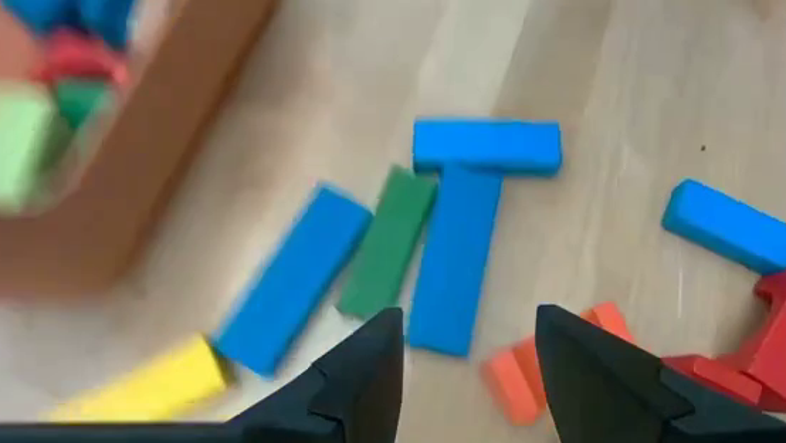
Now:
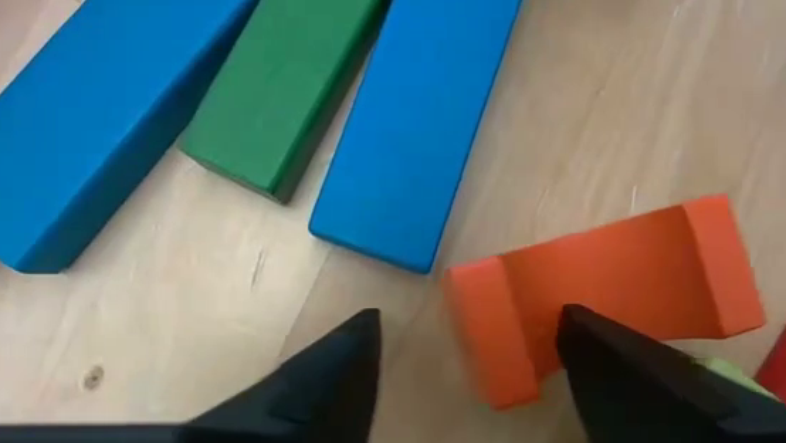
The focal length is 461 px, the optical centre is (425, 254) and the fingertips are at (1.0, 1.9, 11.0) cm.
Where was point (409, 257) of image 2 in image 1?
[454, 349]
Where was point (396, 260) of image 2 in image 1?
[448, 351]
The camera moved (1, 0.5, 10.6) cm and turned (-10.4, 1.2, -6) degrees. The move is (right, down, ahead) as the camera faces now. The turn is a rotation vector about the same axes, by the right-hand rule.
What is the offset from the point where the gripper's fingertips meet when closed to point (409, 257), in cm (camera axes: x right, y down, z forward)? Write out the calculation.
Match in image 1: (454, 349)
Lens distortion: small
With the camera's turn undone = (454, 349) rotated by (10.4, -1.2, 6) degrees = (438, 266)
Parallax in x = 438 - 409 = 29 px
Pixels from centre = 438 - 425 = 13 px
Depth = (focal length * move right - pixels from centre * move ahead) / parallax = (461 * 1 - 13 * 10.6) / 29 = (461 - 137.8) / 29 = 323.2 / 29 = 11.1 cm
Right of the camera = (x - centre x) * depth / focal length = (409 - 425) * 11.1 / 461 = -0.4 cm
Down from the camera = (y - centre y) * depth / focal length = (257 - 254) * 11.1 / 461 = 0.1 cm
Offset = (right, down, depth) - fingertips = (-0.4, 0.1, 11.1) - (1.0, 1.9, 11.0) = (-1.4, -1.8, 0.1) cm
Would the fingertips close on that exact spot? maybe
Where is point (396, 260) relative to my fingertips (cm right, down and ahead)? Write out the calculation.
Match in image 1: (448, 351)
Lens distortion: small
With the camera's turn undone = (448, 351) rotated by (10.4, -1.2, 6) degrees = (432, 267)
Parallax in x = 432 - 396 = 36 px
Pixels from centre = 432 - 425 = 7 px
Depth = (focal length * move right - pixels from centre * move ahead) / parallax = (461 * 1 - 7 * 10.6) / 36 = (461 - 74.2) / 36 = 386.8 / 36 = 10.7 cm
Right of the camera = (x - centre x) * depth / focal length = (396 - 425) * 10.7 / 461 = -0.7 cm
Down from the camera = (y - centre y) * depth / focal length = (260 - 254) * 10.7 / 461 = 0.1 cm
Offset = (right, down, depth) - fingertips = (-0.7, 0.1, 10.7) - (1.0, 1.9, 11.0) = (-1.7, -1.8, -0.3) cm
Would the fingertips close on that exact spot? maybe
